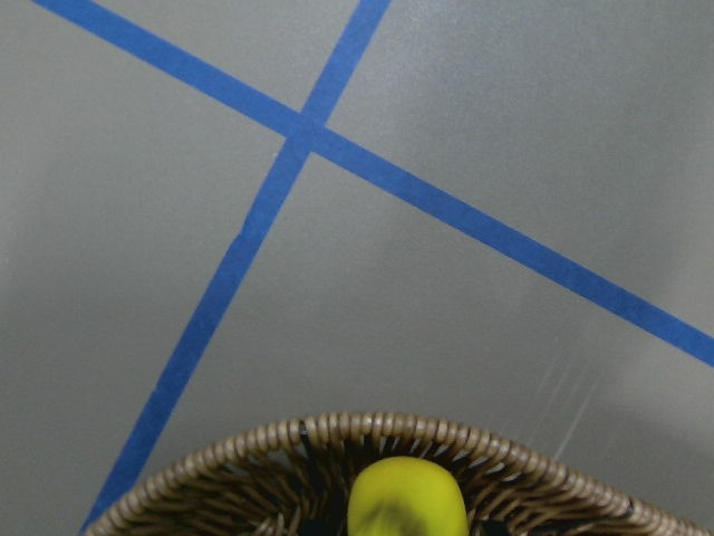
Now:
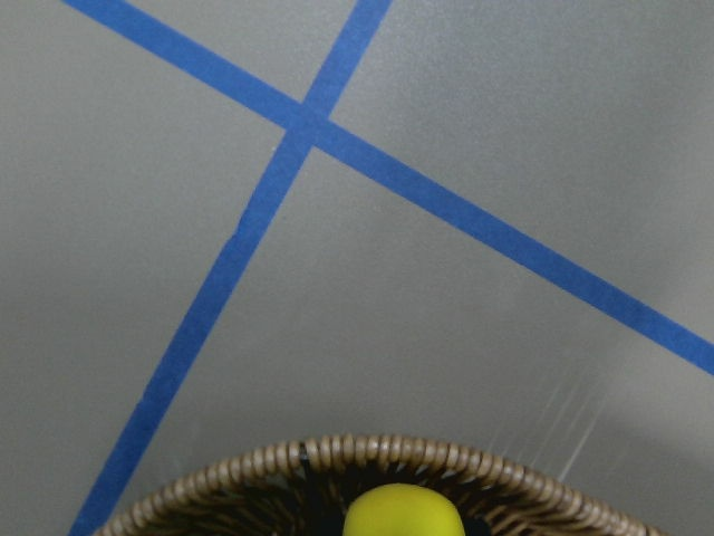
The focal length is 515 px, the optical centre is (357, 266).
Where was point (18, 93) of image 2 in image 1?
out of view
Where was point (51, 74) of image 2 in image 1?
out of view
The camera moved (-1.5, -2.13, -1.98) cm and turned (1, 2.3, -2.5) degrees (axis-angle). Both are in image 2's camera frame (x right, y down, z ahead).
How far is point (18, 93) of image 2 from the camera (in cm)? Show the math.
In image 1: out of view, so can't triangulate
Estimated depth ≈ 19.2 cm
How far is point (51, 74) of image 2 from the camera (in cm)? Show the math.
In image 1: out of view, so can't triangulate
Estimated depth ≈ 19.3 cm
